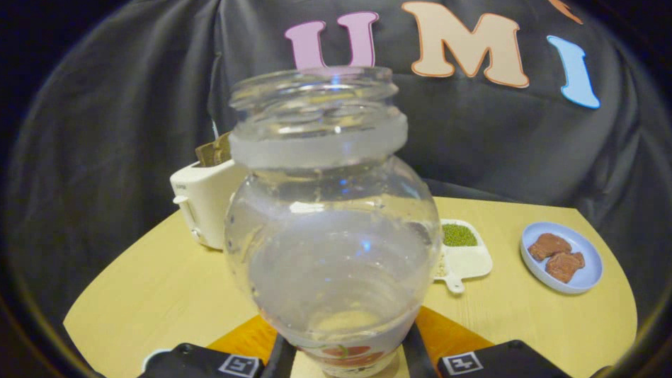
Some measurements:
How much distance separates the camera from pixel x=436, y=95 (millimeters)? Looks like 563 millimeters.
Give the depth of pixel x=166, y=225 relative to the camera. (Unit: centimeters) Looks like 50.2 centimeters.
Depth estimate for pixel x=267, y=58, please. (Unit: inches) That's 27.8 inches.
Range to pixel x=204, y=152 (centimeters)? About 40.4 centimeters from the camera.
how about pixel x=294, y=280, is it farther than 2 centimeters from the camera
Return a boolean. True
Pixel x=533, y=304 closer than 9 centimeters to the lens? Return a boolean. False
